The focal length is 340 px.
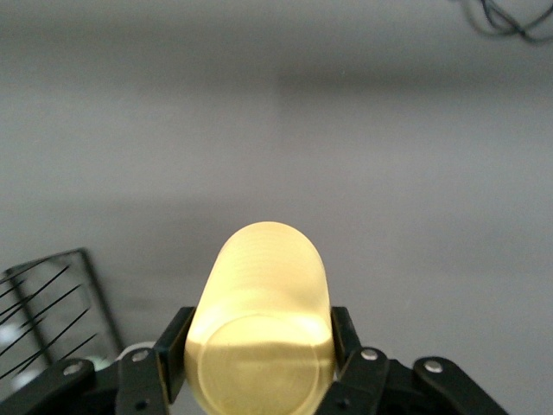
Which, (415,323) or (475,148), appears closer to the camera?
(475,148)

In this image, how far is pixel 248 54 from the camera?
1.464 ft

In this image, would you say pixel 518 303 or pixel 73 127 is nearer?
pixel 73 127

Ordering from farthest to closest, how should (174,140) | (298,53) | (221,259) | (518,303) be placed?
(518,303) → (174,140) → (298,53) → (221,259)

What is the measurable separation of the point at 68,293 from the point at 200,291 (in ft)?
0.71

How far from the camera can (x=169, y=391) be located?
0.403 feet

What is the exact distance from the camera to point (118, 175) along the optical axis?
1.606 feet

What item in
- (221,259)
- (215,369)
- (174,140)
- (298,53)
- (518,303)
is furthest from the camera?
(518,303)

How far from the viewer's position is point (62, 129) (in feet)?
1.56

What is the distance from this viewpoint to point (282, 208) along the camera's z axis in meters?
0.49

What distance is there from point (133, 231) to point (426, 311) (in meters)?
0.47

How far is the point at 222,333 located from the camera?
0.12m

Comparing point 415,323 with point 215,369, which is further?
point 415,323

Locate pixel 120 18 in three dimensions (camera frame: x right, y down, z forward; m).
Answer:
(-0.212, -0.254, 0.442)

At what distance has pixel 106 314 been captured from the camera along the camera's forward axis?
0.54 meters

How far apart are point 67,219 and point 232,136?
0.29 m

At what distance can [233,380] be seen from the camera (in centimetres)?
12.3

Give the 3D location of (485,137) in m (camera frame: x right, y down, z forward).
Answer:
(0.285, -0.098, 0.458)

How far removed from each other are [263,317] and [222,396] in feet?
0.11

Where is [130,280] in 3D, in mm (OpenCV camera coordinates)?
(-234, 113, 526)

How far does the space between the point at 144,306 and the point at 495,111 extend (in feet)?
1.94

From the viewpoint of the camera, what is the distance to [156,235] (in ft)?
1.66

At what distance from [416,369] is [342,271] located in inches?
16.11
